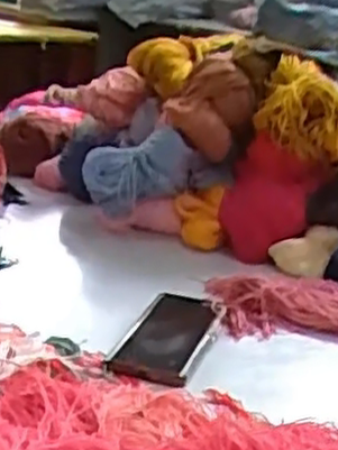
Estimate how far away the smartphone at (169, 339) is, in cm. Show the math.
Opposite edges: (192, 297), (140, 379)
Real size parallel to the image plane: about 9.1 cm
Size in the image = sqrt((192 - 140)^2 + (379 - 297)^2) = 97 px
Focal length: about 820 px
Depth = focal length * real size / size in the image = 820 * 9.1 / 97 = 76.9 cm
